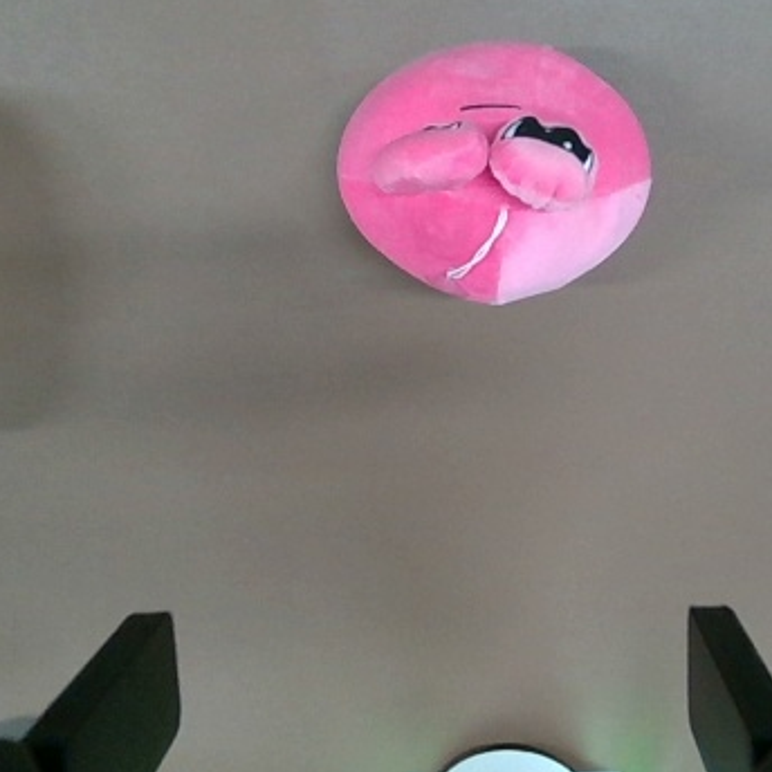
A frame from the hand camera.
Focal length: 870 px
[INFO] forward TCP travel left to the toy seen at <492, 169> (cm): 29.6
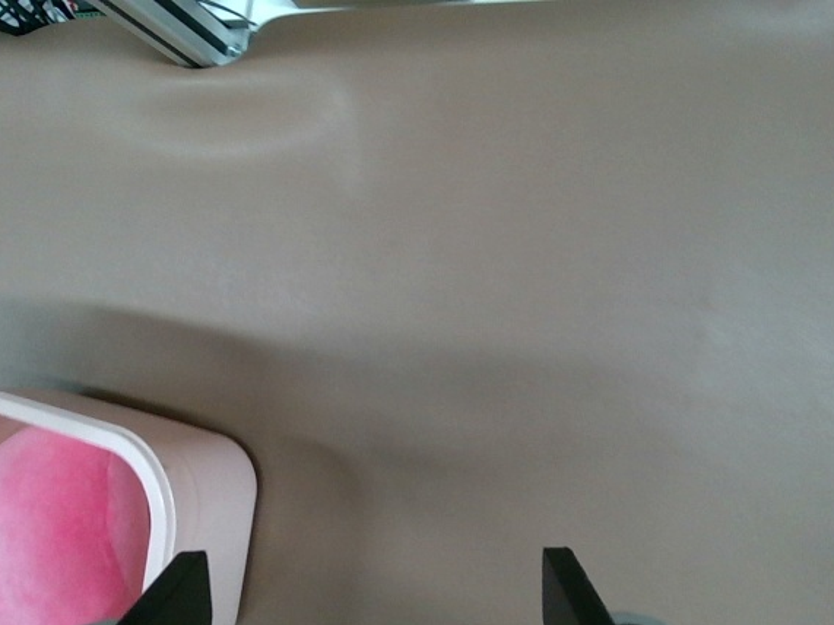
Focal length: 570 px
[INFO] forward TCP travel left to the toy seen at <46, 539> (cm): 23.1
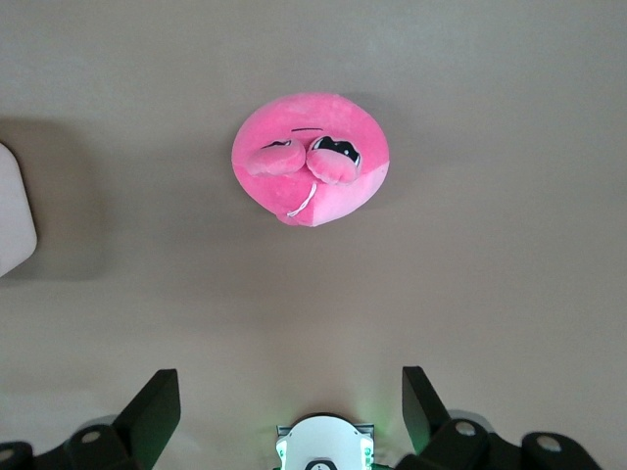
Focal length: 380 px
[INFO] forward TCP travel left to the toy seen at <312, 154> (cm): 22.3
